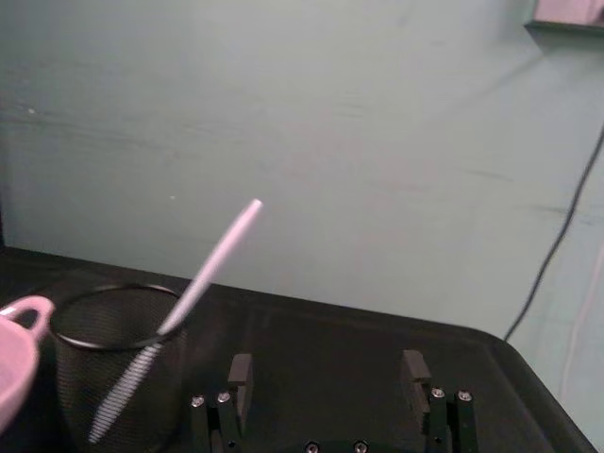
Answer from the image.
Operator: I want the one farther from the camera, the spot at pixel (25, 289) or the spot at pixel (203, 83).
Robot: the spot at pixel (203, 83)
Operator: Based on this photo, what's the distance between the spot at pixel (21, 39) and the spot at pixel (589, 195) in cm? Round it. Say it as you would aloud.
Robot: one hundred twenty-four centimetres
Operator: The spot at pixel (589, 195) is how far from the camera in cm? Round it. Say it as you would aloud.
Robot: seventy-seven centimetres
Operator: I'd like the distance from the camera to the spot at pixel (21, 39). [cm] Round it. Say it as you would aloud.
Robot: seventy-eight centimetres
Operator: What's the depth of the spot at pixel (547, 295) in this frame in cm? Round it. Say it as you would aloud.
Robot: eighty-four centimetres
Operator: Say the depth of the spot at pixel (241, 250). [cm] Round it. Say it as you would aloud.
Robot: eighty-six centimetres
